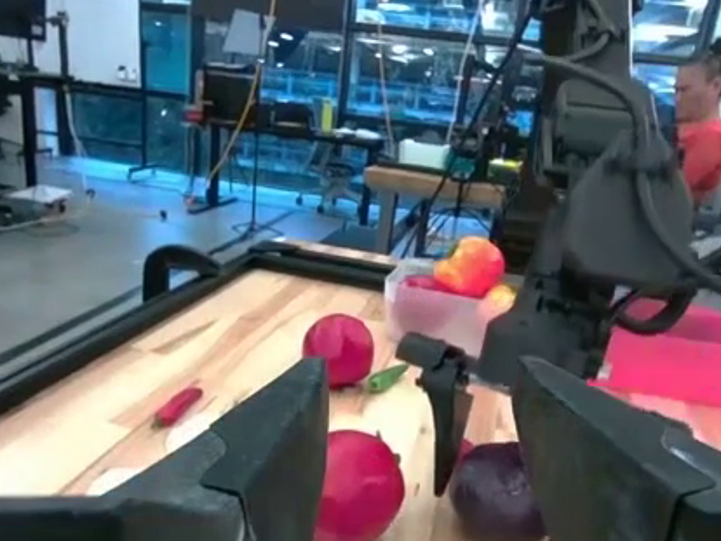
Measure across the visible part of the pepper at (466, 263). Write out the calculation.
Physical size ≈ 5.9 cm
Edges: (453, 250), (490, 287)
Size in the image = sqrt((490 - 453)^2 + (287 - 250)^2) = 52 px
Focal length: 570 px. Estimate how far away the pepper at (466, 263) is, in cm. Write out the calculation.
Distance from the camera = focal length * physical size / size in the image = 570 * 5.9 / 52 = 64.7 cm
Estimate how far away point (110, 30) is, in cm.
400.6
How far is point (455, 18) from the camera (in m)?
3.887
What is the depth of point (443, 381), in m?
0.357
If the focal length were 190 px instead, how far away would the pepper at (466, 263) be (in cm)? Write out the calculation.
Distance from the camera = focal length * physical size / size in the image = 190 * 5.9 / 52 = 21.6 cm
